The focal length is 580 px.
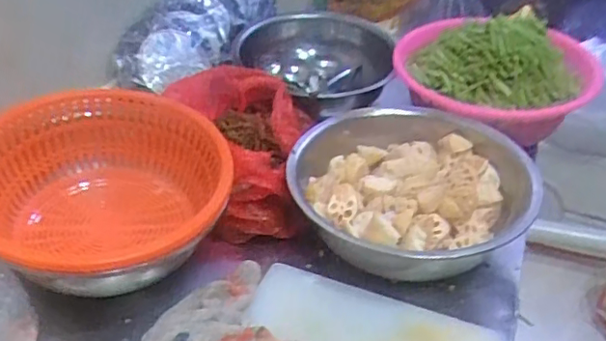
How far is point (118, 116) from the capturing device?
950mm

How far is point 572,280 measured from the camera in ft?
6.275

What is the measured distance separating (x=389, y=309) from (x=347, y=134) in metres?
0.311

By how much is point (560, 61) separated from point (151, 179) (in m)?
0.735

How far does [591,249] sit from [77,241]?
166.1 centimetres

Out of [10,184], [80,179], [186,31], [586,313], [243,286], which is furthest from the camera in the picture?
[586,313]

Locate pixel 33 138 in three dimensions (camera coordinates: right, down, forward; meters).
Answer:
(-0.432, -0.051, 0.908)

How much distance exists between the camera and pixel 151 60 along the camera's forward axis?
3.828 feet

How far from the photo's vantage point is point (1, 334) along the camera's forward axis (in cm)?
64.0

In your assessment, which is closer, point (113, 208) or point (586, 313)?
point (113, 208)

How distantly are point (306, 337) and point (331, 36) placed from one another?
673mm

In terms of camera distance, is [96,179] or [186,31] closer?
[96,179]

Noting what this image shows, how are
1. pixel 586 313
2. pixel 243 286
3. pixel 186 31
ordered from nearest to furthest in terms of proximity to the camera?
pixel 243 286 → pixel 186 31 → pixel 586 313

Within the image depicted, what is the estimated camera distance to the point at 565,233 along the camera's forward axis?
6.349ft

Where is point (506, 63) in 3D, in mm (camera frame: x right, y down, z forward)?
(334, -175, 984)

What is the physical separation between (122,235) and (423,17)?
118.8 centimetres

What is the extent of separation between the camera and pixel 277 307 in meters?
0.777

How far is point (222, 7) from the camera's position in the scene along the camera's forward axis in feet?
3.860

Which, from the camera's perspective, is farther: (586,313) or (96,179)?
(586,313)

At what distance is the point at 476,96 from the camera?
39.07 inches

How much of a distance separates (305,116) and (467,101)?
10.72 inches

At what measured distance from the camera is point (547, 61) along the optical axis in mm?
1019

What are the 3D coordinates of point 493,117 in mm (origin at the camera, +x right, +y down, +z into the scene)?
(309, -85, 965)
